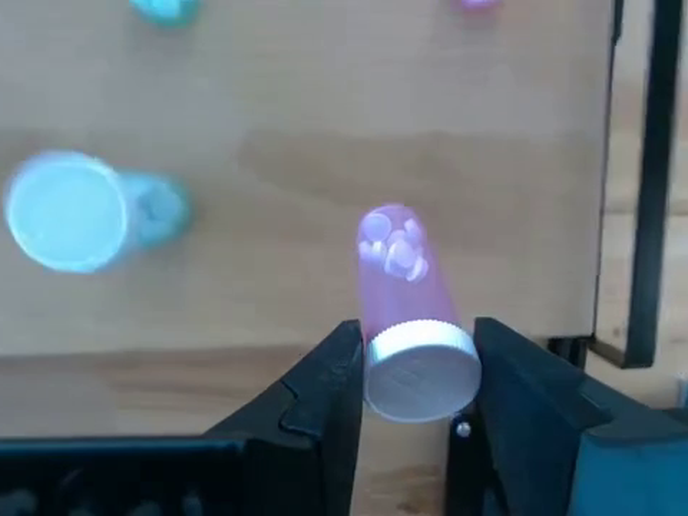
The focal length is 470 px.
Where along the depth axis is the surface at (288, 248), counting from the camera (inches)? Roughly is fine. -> 7 inches
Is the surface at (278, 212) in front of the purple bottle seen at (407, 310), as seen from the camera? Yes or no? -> No
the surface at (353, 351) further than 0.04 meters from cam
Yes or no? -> Yes
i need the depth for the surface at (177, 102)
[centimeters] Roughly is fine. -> 17 centimeters
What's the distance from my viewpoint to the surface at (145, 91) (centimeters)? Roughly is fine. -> 17 centimeters
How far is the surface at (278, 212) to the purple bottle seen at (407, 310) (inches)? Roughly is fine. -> 3 inches
